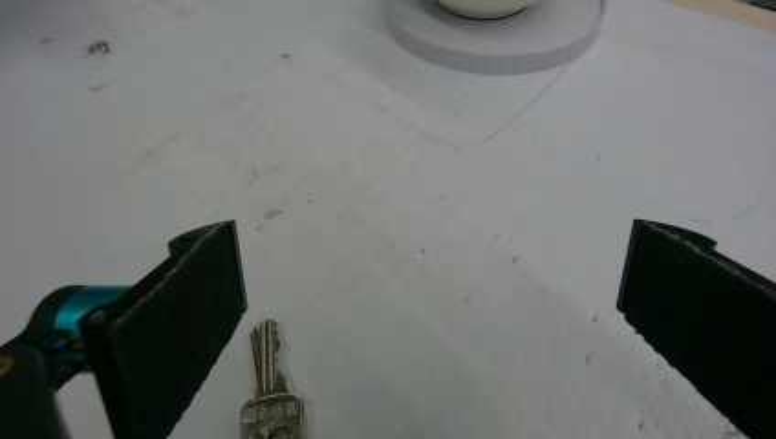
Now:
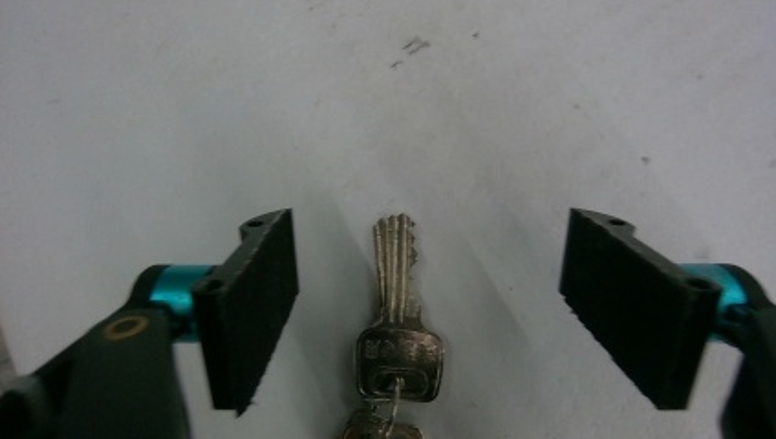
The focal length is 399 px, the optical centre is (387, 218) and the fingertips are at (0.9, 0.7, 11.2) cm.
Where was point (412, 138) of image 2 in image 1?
[274, 270]
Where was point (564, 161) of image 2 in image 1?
[373, 263]
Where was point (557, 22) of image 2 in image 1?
[358, 184]
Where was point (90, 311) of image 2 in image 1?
out of view
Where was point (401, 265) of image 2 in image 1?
[268, 352]
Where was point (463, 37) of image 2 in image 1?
[302, 203]
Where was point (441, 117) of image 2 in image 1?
[292, 253]
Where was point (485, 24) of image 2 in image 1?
[315, 193]
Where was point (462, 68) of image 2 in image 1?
[302, 222]
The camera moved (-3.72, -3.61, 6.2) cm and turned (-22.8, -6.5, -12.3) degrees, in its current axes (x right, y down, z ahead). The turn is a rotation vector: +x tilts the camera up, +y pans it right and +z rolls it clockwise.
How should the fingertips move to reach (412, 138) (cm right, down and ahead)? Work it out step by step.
Match in image 1: (274, 270)
Lens distortion: small
With the camera's turn undone = (274, 270) rotated by (22.8, 6.5, 12.3) degrees = (327, 89)
Shift in x = 327 − 412 = -85 px
Pixels from centre = 327 − 387 = -60 px
Depth = (focal length × move right − pixels from centre × move ahead) ÷ shift = (399 × (-3.72) − (-60) × 6.2) ÷ (-85) = (-1484.28 − (-372)) ÷ (-85) = -1112.28 ÷ (-85) = 13.1 cm
Right of the camera = (x − centre x) × depth ÷ focal length = (412 − 387) × 13.1 ÷ 399 = 0.8 cm
Down from the camera = (y − centre y) × depth ÷ focal length = (138 − 218) × 13.1 ÷ 399 = -2.6 cm
Offset = (right, down, depth) − fingertips = (0.8, -2.6, 13.1) − (0.9, 0.7, 11.2) = (-0.1, -3.3, 1.9) cm
If I closed now, would that point be between the fingertips? no
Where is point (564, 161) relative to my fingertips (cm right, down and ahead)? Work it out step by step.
Match in image 1: (373, 263)
Lens distortion: small
With the camera's turn undone = (373, 263) rotated by (22.8, 6.5, 12.3) degrees = (427, 103)
Shift in x = 427 − 564 = -137 px
Pixels from centre = 427 − 387 = 40 px
Depth = (focal length × move right − pixels from centre × move ahead) ÷ shift = (399 × (-3.72) − 40 × 6.2) ÷ (-137) = (-1484.28 − 248) ÷ (-137) = -1732.28 ÷ (-137) = 12.6 cm
Right of the camera = (x − centre x) × depth ÷ focal length = (564 − 387) × 12.6 ÷ 399 = 5.6 cm
Down from the camera = (y − centre y) × depth ÷ focal length = (161 − 218) × 12.6 ÷ 399 = -1.8 cm
Offset = (right, down, depth) − fingertips = (5.6, -1.8, 12.6) − (0.9, 0.7, 11.2) = (4.7, -2.5, 1.4) cm
If I closed now, would that point be between the fingertips? no
